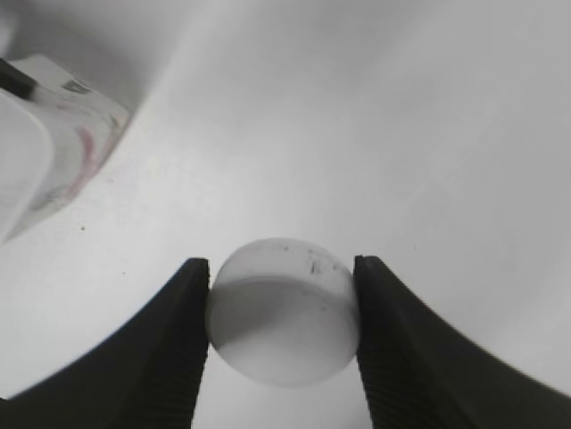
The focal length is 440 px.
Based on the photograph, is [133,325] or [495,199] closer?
[133,325]

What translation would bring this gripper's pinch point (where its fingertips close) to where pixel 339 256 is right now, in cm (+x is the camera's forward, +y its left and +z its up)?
(14.0, -3.2, -0.9)

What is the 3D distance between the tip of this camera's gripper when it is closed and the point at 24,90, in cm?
12.5

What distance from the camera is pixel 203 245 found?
9.91 inches

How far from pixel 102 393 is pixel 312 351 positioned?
5.1cm

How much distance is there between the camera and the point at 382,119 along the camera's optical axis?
0.24m

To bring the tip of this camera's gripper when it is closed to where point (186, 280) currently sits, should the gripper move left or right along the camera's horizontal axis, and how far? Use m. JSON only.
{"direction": "left", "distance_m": 0.022}

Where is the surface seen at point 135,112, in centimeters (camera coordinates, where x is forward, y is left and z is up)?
(22.5, 7.8, 4.4)

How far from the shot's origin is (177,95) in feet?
0.73

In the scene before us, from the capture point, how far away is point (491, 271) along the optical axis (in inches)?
10.77

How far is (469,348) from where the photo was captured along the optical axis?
0.249ft

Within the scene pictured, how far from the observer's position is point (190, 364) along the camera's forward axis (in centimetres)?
9.7

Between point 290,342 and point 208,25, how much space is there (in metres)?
0.17

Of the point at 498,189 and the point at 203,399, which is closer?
the point at 498,189

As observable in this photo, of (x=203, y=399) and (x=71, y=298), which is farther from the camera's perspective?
(x=203, y=399)

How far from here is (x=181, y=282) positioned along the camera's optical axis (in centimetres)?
10.0

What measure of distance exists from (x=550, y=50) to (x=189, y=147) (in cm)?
19.6

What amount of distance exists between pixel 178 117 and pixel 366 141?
0.330 ft

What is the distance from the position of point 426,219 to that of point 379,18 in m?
0.12

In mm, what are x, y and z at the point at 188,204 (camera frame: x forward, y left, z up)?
(243, 55, -3)

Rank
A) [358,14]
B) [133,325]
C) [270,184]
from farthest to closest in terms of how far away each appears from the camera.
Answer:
[270,184], [358,14], [133,325]

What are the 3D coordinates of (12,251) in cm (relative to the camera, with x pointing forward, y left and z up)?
(24.3, 15.1, -2.9)

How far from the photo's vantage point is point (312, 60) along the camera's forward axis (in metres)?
0.22

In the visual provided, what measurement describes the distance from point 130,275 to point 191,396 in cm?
17.0

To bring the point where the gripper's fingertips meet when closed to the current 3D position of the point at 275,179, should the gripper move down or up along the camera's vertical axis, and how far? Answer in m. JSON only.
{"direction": "up", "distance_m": 0.036}

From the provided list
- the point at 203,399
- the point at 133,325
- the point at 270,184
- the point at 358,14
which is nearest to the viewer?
the point at 133,325

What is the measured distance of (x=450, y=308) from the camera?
281 millimetres
